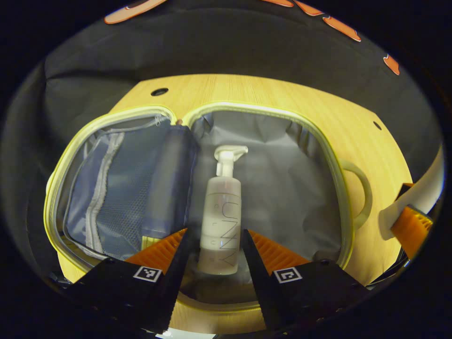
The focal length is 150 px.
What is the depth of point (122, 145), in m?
0.230
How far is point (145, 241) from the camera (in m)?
0.121
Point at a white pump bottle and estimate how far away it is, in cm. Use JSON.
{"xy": [221, 224], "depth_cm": 14.1}
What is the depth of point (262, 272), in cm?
7.0
